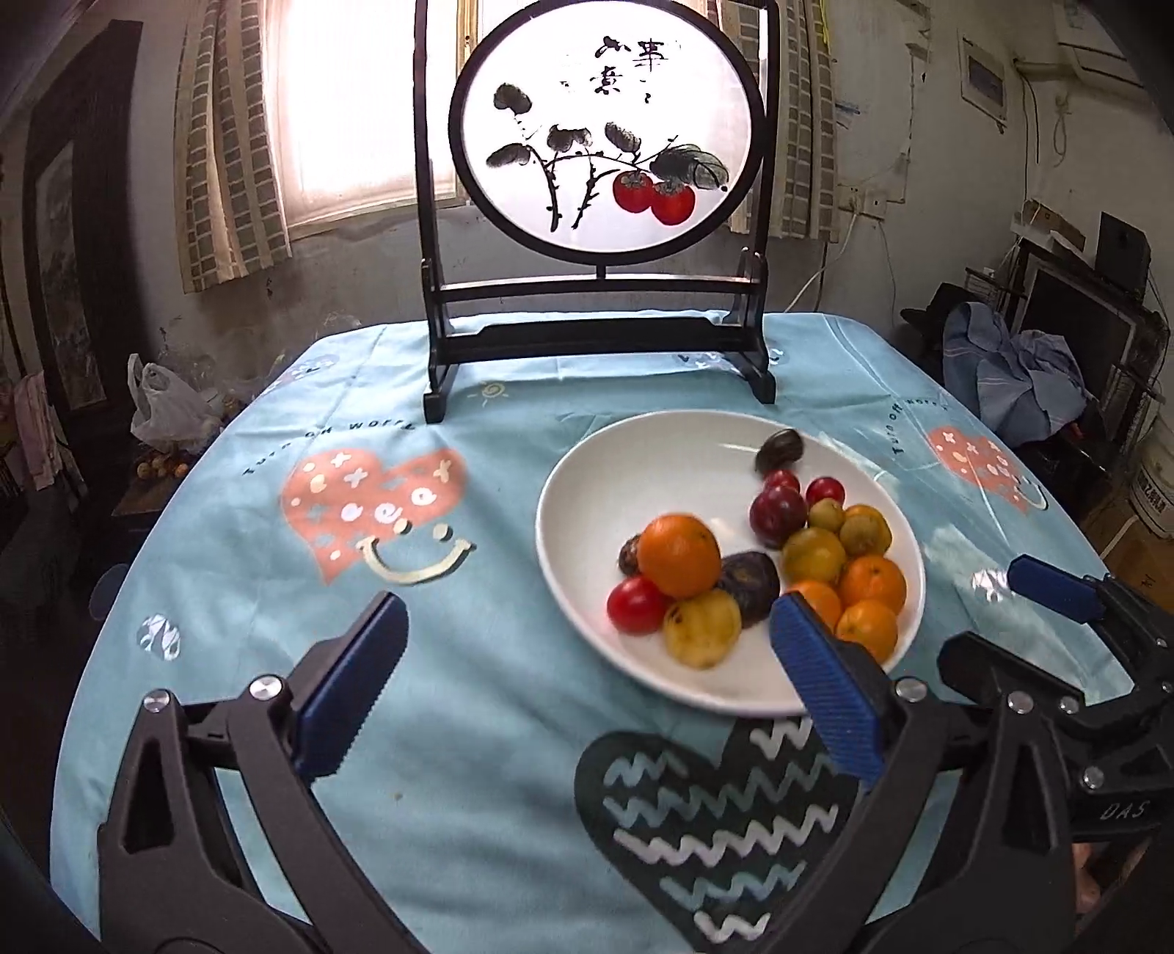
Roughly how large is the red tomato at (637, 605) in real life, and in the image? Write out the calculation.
True size ≈ 2.9 cm
Opposite edges: (617, 628), (656, 587)
Size in pixels = √((656 - 617)² + (628 - 587)²) = 57 px
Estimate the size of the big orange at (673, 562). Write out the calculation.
True size ≈ 3.8 cm
Opposite edges: (655, 583), (706, 527)
Size in pixels = √((706 - 655)² + (583 - 527)²) = 76 px
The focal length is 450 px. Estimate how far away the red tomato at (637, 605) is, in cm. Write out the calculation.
Depth = focal length · true size / size in pixels = 450 · 2.9 / 57 = 22.9 cm
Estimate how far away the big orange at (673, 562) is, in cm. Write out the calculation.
Depth = focal length · true size / size in pixels = 450 · 3.8 / 76 = 22.5 cm
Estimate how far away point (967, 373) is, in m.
0.787
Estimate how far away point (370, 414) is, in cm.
41.7
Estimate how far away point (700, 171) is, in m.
0.353
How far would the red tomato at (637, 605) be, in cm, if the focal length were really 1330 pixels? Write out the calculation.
Depth = focal length · true size / size in pixels = 1330 · 2.9 / 57 = 67.7 cm
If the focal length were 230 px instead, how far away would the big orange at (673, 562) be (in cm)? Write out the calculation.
Depth = focal length · true size / size in pixels = 230 · 3.8 / 76 = 11.5 cm
